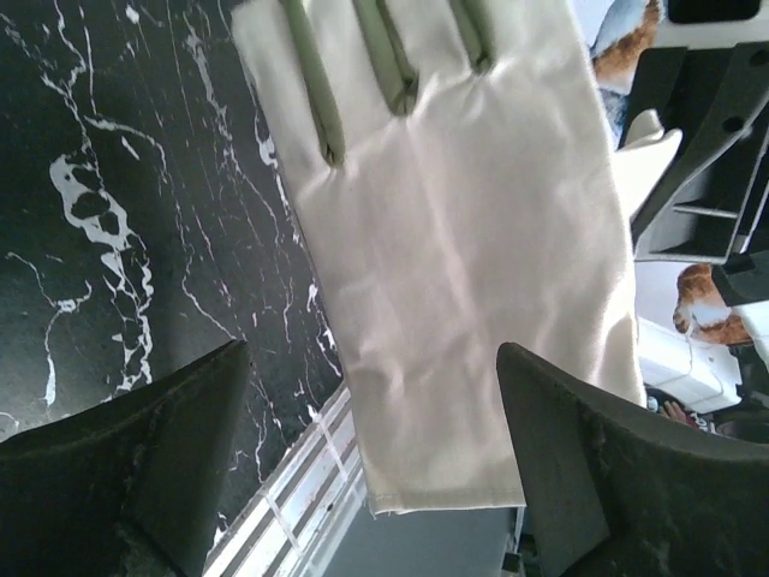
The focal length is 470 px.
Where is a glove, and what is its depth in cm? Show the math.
Position in the image: (469, 241)
Edges: (315, 273), (661, 173)
Span in pixels = √((661 - 315)² + (273 - 173)²) = 360 px
Actual span ≈ 15.0 cm
Distance from the camera = focal length · actual span / span in pixels = 470 · 15.0 / 360 = 19.6 cm
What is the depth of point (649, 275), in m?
0.682
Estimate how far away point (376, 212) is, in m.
0.186
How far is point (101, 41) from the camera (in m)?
0.207
